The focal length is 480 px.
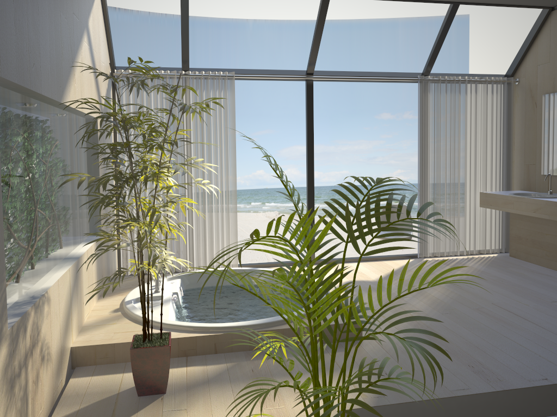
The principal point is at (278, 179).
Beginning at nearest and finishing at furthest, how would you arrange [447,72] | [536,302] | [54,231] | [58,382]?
[58,382]
[54,231]
[536,302]
[447,72]

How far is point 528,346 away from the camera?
3.07 meters

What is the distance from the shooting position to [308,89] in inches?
208

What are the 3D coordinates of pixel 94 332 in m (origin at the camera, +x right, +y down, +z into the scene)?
(-1.17, 0.98, 3.07)

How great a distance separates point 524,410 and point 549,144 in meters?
3.47

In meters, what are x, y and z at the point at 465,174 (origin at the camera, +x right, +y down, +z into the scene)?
(2.16, -0.07, 5.57)

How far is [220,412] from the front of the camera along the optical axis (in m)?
2.33

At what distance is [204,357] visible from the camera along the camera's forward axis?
9.72 feet

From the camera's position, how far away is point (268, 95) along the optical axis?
15529 millimetres

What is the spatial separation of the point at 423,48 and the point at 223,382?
14652 millimetres

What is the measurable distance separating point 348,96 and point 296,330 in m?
14.6

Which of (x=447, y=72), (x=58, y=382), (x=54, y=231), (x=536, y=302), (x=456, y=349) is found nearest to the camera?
(x=58, y=382)

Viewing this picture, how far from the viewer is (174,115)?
2605mm

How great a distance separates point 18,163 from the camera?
215 centimetres

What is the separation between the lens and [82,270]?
3.22m

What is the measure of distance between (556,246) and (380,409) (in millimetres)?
3524

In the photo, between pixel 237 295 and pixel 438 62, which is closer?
pixel 237 295

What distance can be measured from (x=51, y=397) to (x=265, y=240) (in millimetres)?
1721

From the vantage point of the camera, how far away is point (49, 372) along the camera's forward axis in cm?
238

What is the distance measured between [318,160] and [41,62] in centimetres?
1362

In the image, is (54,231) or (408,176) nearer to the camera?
(54,231)

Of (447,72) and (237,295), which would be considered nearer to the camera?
(237,295)

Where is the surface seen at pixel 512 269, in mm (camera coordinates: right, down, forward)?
(2463, 942, 5066)
